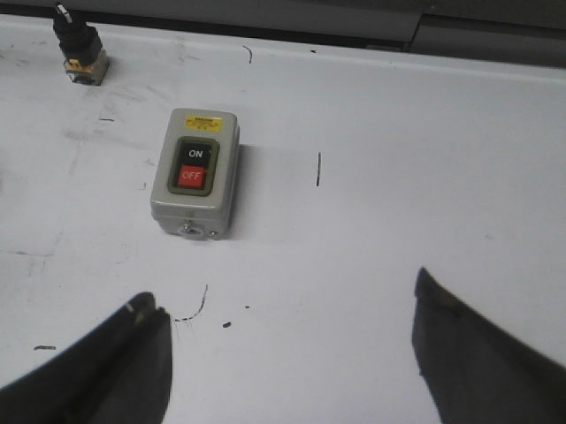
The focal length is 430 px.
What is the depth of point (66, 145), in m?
0.401
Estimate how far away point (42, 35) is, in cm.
46.7
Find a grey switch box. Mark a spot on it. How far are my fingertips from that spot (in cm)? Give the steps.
Where the fingertips would meet: at (291, 321), depth ≈ 11.7 cm
Grey switch box: at (193, 185), depth ≈ 32.6 cm
Forward = object depth - fingertip depth = 32.6 - 11.7 = 20.9 cm
Right of the fingertips ≈ -6.8 cm
Down from the fingertips ≈ -4.4 cm
Straight-line distance = sqrt(forward^2 + right^2 + down^2) = sqrt(20.9^2 + (-6.8)^2 + (-4.4)^2) = 22.4 cm
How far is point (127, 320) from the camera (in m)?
0.095
